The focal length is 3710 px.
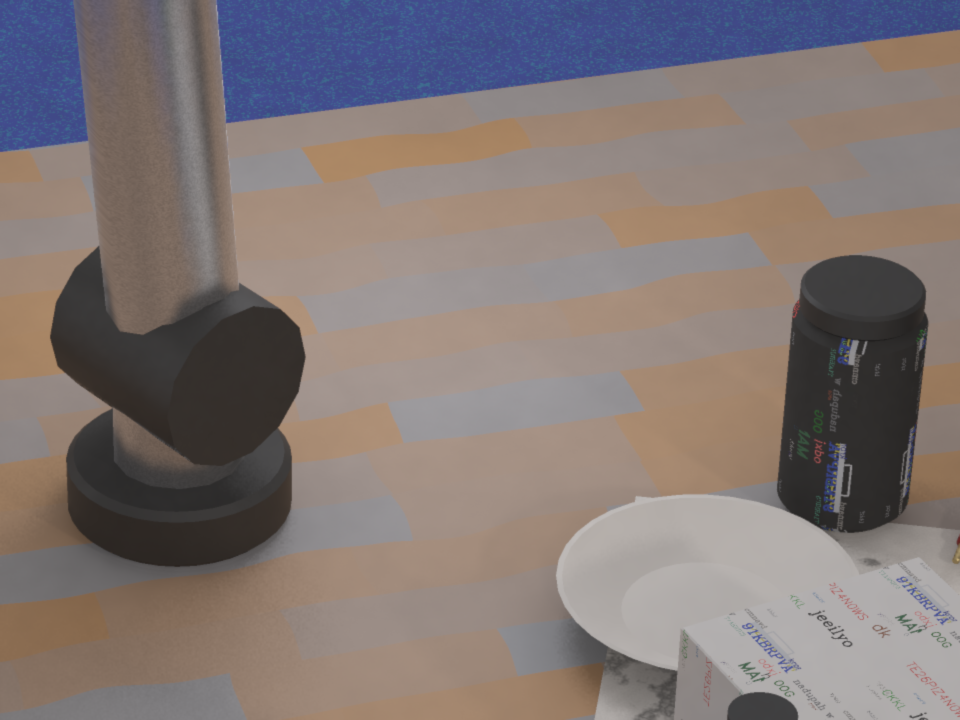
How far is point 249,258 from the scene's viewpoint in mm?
2199

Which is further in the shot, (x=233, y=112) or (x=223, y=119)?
(x=233, y=112)

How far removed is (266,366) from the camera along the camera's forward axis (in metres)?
1.906

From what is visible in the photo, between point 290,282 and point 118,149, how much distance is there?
0.367 metres

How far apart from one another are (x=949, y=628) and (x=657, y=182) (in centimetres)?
59.1

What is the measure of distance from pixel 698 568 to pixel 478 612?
0.120 meters

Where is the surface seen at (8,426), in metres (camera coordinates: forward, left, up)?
(2.040, 0.259, -0.037)

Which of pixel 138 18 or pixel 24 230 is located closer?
pixel 138 18

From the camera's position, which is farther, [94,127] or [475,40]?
[475,40]

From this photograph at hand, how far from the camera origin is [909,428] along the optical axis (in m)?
1.951

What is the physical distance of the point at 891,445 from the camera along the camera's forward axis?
76.58 inches

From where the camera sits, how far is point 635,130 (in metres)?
2.345

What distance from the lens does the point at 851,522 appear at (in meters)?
1.965

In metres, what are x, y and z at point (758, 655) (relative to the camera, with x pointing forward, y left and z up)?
(1.739, -0.131, -0.139)

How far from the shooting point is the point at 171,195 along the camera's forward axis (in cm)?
183.2

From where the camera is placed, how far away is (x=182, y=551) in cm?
192.5

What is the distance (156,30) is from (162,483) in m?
0.271

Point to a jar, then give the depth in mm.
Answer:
(852, 393), 1922 mm
